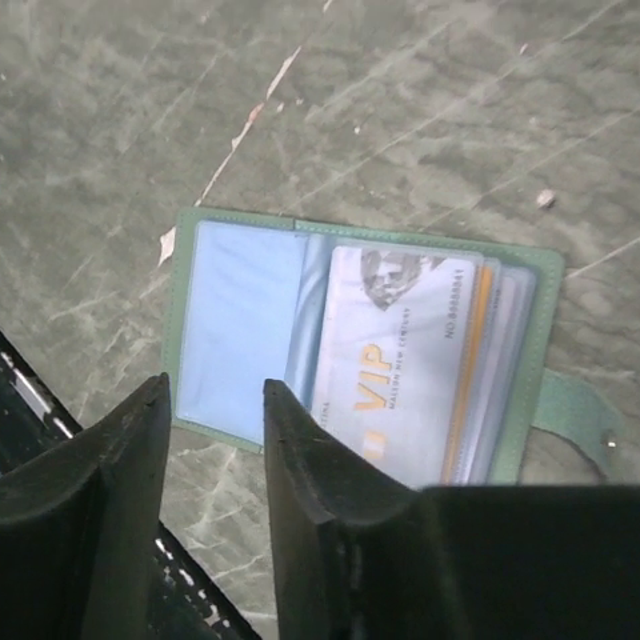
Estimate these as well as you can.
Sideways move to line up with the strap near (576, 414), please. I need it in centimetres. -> Measured sideways from the fingers, the position of the strap near (576, 414) is 12.6cm to the right.
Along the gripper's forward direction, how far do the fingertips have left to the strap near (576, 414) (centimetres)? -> Counting only the direction the gripper points, the strap near (576, 414) is ahead of the jaw tips by 2.3cm.
